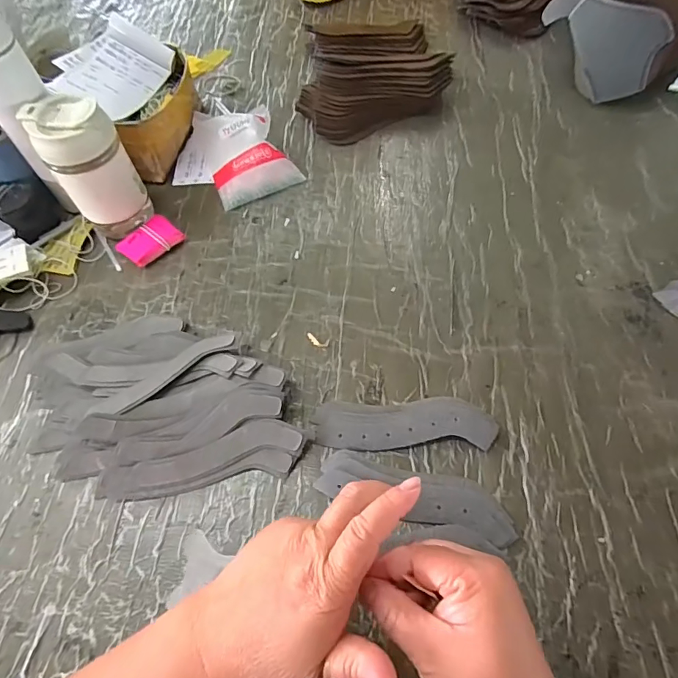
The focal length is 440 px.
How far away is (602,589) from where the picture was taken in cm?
35.4

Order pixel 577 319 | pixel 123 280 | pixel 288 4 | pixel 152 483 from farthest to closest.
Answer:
pixel 288 4 > pixel 123 280 > pixel 577 319 > pixel 152 483

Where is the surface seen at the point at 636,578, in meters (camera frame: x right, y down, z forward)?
(0.241, 0.194, 0.357)

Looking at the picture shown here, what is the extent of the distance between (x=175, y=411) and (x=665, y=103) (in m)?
0.797

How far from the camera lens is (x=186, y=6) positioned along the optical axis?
2.790 ft

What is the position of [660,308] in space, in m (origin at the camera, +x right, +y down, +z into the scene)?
(0.351, -0.033, 0.482)

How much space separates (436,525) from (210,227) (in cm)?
44.8

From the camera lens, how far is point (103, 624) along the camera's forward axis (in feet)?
1.178

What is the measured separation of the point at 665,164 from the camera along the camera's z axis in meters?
0.595

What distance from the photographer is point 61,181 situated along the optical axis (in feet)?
1.639

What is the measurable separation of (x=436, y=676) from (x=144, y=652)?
16.4 centimetres

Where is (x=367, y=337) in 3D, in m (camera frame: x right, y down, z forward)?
(0.032, -0.001, 0.486)

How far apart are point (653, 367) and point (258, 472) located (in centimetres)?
41.0

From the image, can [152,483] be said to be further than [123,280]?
No

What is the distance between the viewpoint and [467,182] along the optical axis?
601mm

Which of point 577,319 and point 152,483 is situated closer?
point 152,483

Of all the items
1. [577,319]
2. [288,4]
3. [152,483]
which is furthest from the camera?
[288,4]

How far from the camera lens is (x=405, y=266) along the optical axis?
0.535 metres

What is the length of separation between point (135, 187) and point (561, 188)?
54.6cm

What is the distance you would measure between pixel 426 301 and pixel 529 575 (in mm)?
284

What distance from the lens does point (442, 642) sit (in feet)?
0.736

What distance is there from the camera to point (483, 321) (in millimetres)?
489

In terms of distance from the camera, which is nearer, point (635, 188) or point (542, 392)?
point (542, 392)
